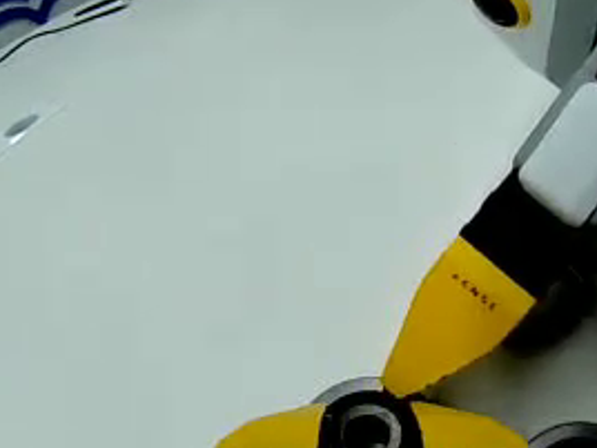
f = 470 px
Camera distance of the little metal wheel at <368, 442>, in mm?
120 mm.
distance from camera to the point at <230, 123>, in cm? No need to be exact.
32 cm.
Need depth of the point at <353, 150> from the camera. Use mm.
265 mm.
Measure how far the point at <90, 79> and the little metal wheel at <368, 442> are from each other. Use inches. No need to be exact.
19 in.
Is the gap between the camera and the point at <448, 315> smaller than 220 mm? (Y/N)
Y.
